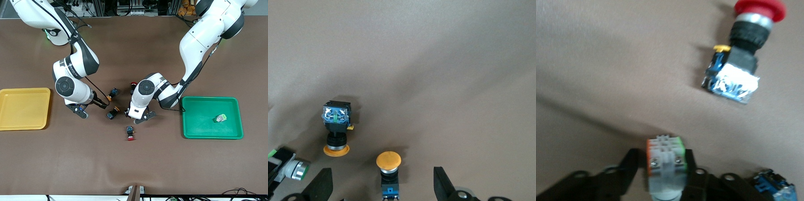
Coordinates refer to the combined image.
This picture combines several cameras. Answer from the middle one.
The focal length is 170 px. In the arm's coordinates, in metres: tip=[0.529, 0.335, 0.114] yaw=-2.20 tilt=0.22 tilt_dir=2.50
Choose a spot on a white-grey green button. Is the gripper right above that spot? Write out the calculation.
White-grey green button: pixel (289, 166)
Going straight down, the gripper lands at: (387, 120)
Gap right in the picture ≈ -0.150 m
Gap up in the picture ≈ -0.059 m
Picture right, in the arm's axes = (cos(yaw), sin(yaw)) = (cos(-2.20), sin(-2.20)) = (-0.589, -0.808)
Picture up, in the arm's axes = (-sin(yaw), cos(yaw)) = (0.808, -0.589)
Move = gap right * picture right + gap up * picture up = -0.150 * (-0.589, -0.808) + (-0.059) * (0.808, -0.589) = (0.041, 0.156) m
Goal = tip + move = (0.529, 0.335) + (0.041, 0.156) = (0.570, 0.491) m
Distance to move = sqrt(0.041^2 + 0.156^2) = 0.161 m
Lined up (within 0.02 m)? 0.161 >= 0.02, so no
